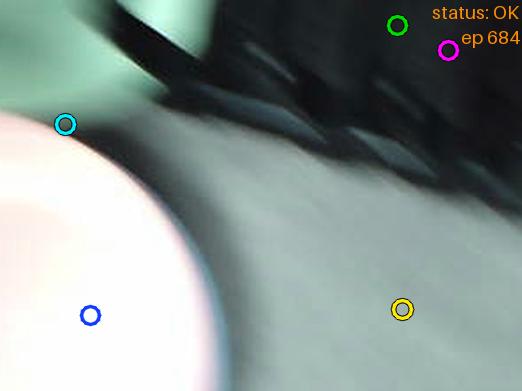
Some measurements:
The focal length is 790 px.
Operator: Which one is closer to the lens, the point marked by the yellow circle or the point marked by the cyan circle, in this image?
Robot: Out of the point marked by the yellow circle and the point marked by the cyan circle, closest to the camera is the point marked by the yellow circle.
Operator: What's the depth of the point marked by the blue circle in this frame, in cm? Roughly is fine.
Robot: The z-distance from the camera to the point marked by the blue circle is 35 cm.
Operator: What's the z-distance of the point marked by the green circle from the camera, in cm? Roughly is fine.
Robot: The depth of the point marked by the green circle is 32 cm.
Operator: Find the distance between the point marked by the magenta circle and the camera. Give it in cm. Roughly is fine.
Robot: The camera depth at the point marked by the magenta circle is 31 cm.
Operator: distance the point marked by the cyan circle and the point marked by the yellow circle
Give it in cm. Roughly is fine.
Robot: Taking depth into account, the point marked by the cyan circle and the point marked by the yellow circle are 18 cm apart.
